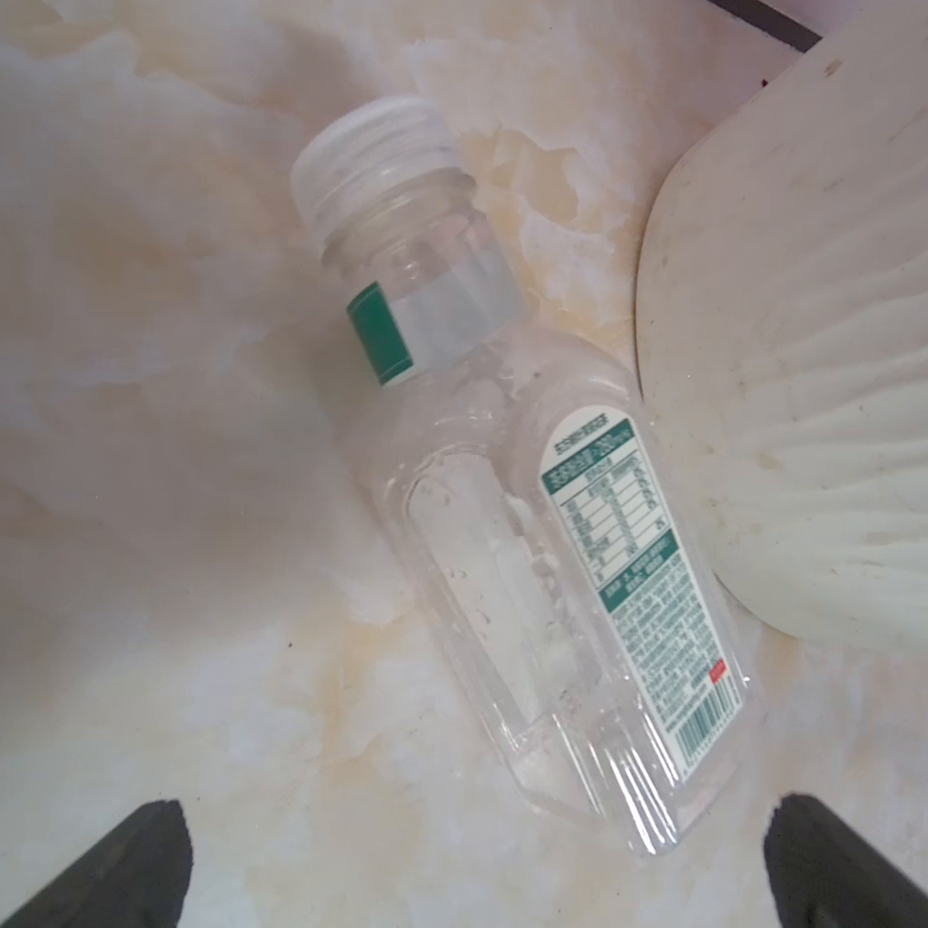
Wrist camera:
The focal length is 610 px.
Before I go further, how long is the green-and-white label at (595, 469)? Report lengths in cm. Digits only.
8.1
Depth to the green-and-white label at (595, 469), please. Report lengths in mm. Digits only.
132
